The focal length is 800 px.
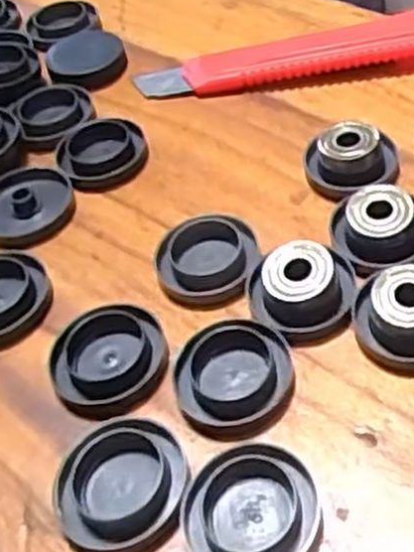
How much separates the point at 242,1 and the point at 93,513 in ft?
0.79

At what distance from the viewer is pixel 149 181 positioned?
294mm

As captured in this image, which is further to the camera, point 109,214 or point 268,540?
point 109,214

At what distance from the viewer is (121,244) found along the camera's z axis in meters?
0.28

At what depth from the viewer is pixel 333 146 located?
270mm

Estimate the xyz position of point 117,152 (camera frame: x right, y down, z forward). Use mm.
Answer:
(-33, -46, 299)

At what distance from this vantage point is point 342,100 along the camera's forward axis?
307 millimetres

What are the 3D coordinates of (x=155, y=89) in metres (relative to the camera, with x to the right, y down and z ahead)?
(-0.022, -0.077, 0.329)

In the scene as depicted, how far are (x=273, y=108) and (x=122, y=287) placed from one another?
98 millimetres

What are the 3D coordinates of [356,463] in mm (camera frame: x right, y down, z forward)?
(39, 47, 213)

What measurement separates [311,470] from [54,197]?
139mm

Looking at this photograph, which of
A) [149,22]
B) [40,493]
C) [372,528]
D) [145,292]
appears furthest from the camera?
[149,22]

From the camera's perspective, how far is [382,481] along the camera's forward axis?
21.0 centimetres

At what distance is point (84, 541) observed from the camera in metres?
0.21

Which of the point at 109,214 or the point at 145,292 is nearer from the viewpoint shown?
the point at 145,292

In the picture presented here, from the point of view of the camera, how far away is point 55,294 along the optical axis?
0.877ft

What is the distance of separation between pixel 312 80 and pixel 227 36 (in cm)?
5.9

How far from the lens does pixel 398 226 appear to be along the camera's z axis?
0.801 ft

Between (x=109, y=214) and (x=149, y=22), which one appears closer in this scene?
(x=109, y=214)

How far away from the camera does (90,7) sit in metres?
0.38

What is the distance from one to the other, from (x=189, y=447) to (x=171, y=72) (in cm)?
16.9

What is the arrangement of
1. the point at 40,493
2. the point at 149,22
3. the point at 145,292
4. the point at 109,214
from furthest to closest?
the point at 149,22, the point at 109,214, the point at 145,292, the point at 40,493

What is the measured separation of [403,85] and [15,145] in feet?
0.50
